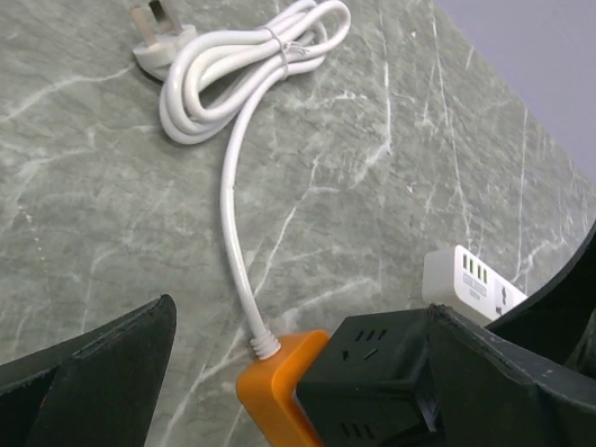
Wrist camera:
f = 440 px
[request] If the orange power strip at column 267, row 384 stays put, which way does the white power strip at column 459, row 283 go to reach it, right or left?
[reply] left
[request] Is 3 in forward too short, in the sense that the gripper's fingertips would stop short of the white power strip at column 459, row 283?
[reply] yes
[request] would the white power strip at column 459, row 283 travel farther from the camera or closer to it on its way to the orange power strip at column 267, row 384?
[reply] closer
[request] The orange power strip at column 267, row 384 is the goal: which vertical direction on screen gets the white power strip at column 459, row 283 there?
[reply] down
